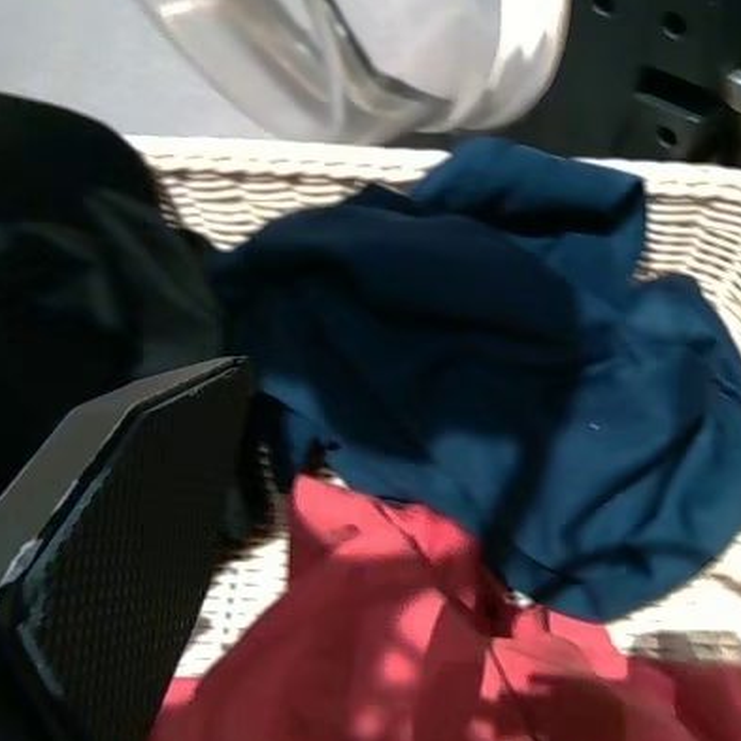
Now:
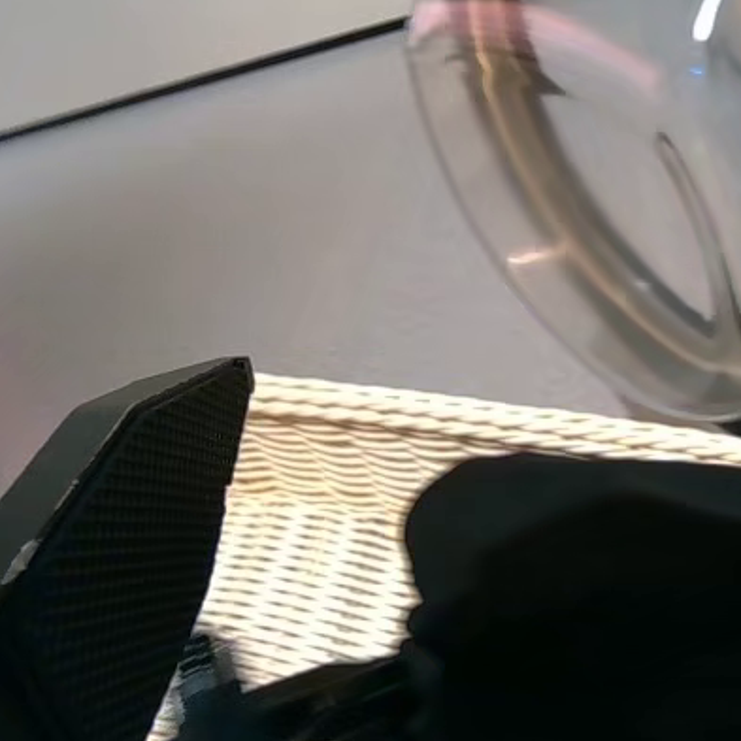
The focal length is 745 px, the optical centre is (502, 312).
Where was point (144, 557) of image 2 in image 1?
on the gripper
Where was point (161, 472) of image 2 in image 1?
on the gripper
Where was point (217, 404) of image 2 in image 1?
on the gripper
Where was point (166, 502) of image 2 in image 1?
on the gripper
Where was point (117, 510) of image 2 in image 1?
on the gripper
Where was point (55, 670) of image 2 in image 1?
on the gripper
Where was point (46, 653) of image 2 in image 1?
on the gripper
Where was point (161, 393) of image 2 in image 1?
on the gripper
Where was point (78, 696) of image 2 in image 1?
on the gripper
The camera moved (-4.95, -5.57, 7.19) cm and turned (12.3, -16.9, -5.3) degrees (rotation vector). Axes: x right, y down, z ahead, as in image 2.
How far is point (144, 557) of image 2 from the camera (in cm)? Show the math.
In image 1: it moves with the camera, so can't triangulate
Depth ~ 7.7 cm
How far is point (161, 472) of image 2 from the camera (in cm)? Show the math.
In image 1: it moves with the camera, so can't triangulate
Depth ~ 8.0 cm
